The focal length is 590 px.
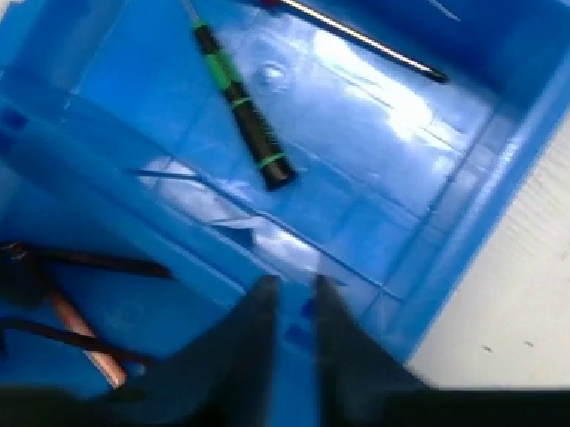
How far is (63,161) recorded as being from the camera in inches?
8.74

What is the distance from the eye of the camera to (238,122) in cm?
31.0

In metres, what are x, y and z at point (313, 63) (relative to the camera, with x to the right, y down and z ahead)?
(0.016, -0.081, 0.314)

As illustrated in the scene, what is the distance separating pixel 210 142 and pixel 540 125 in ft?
0.600

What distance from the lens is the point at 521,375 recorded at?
30.1cm

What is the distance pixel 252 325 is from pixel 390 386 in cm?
3.5

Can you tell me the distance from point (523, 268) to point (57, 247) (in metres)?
0.258

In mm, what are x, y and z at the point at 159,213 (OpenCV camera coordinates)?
(-45, 0, 216)

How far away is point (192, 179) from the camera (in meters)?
0.326

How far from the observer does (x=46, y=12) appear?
29.0 cm

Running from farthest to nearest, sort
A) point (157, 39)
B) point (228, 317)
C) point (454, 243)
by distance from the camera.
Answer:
1. point (157, 39)
2. point (454, 243)
3. point (228, 317)

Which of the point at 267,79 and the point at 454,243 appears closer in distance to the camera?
the point at 454,243

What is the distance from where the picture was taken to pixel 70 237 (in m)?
0.338

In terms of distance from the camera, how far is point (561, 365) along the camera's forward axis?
29.8 centimetres

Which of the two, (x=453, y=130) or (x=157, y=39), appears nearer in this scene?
(x=453, y=130)

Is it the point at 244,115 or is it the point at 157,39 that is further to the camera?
the point at 157,39

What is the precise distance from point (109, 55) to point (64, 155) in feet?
0.427

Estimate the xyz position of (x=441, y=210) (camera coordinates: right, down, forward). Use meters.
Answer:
(0.080, -0.001, 0.293)

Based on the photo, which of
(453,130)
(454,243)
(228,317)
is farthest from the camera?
(453,130)

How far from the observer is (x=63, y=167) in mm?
222

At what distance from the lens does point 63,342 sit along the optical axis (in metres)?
0.340

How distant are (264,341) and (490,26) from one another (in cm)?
19.4

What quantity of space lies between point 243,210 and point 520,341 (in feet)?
0.539
